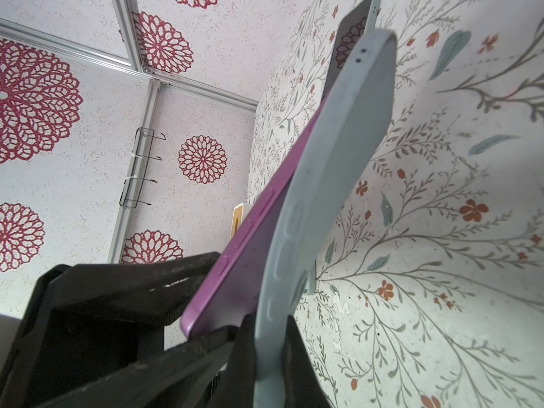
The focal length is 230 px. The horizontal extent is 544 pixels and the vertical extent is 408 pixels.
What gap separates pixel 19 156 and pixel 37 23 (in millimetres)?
375

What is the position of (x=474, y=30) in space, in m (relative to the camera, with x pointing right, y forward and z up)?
(0.143, 0.160, 0.114)

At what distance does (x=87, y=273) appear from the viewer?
0.356ft

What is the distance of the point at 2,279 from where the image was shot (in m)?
0.595

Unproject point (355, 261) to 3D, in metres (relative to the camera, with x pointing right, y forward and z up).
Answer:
(0.087, 0.240, -0.056)

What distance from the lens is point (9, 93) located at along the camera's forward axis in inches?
25.77

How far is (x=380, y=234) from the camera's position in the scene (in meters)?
0.213

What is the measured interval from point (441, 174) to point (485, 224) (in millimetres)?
43

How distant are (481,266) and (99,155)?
90.5 centimetres

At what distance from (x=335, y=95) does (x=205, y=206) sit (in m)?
0.772

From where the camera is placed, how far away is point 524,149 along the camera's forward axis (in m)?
0.127

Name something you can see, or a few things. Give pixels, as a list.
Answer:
- phone case (334,140)

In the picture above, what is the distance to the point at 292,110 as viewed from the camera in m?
0.480

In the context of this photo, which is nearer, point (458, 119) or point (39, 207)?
point (458, 119)

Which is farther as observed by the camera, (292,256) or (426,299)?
(426,299)

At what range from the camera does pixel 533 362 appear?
11.4cm

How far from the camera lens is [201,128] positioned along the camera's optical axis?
85.0 cm

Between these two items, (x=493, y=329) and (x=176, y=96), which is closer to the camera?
(x=493, y=329)
